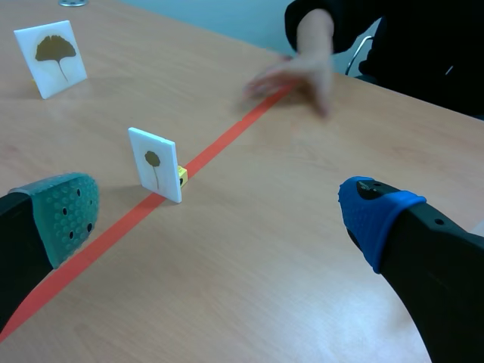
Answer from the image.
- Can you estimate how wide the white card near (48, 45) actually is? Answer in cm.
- About 8.2 centimeters.
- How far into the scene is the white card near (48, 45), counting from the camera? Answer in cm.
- Its depth is about 44.9 centimeters.
